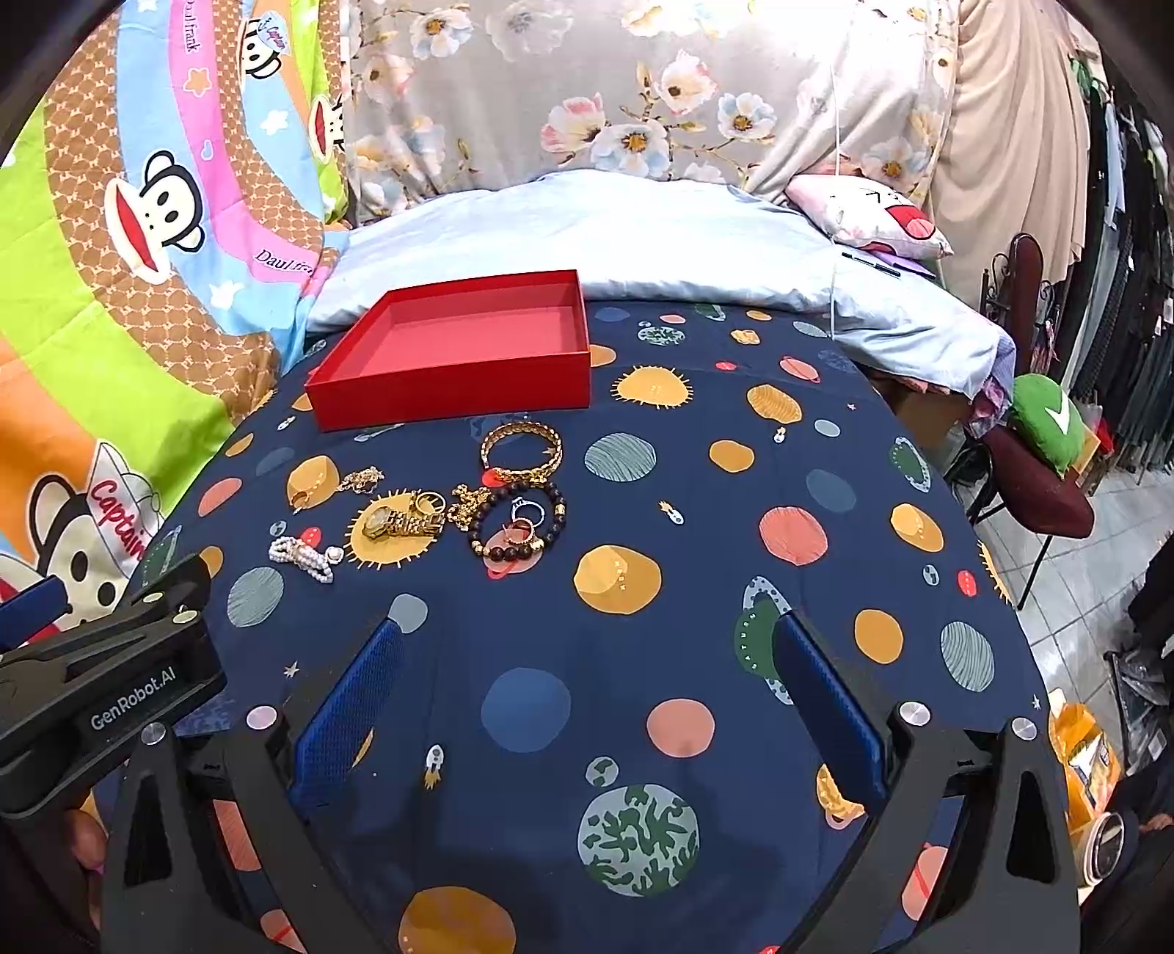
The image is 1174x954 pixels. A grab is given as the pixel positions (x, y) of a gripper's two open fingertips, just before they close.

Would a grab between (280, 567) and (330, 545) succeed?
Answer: No

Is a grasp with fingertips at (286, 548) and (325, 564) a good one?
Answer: No

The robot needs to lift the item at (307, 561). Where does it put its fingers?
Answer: [[288, 579], [321, 534]]

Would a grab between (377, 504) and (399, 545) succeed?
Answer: Yes

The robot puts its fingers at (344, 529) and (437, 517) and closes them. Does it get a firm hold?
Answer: No

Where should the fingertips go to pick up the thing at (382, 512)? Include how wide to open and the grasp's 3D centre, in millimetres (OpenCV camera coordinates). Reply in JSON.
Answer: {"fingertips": [[383, 502], [390, 547]], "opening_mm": 42, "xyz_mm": [-130, 19, 270]}

